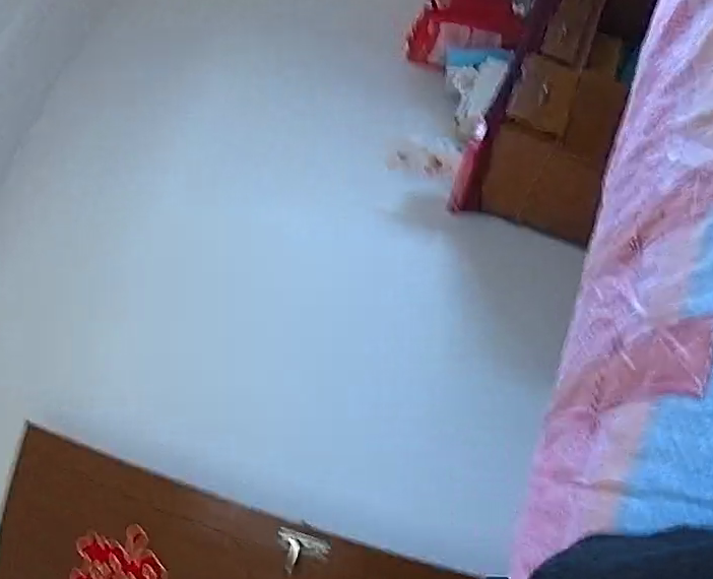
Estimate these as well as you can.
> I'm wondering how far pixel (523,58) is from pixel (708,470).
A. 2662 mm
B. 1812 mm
B
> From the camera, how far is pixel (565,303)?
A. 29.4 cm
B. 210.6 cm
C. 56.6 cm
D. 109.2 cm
B
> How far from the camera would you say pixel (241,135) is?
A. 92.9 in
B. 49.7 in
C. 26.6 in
A
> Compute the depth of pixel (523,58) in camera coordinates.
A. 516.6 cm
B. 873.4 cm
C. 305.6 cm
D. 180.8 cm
D
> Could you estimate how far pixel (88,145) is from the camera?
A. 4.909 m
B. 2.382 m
B
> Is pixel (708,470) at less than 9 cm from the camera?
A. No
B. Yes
A
